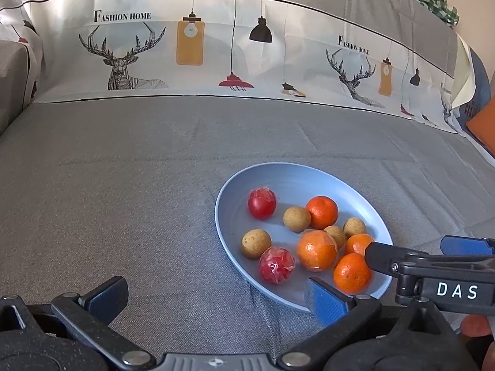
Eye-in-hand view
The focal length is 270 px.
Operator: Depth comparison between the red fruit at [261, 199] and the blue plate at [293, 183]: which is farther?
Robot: the blue plate
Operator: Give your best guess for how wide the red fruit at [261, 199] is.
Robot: 3.0 centimeters
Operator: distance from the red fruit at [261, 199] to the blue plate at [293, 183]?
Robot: 7.6 centimeters
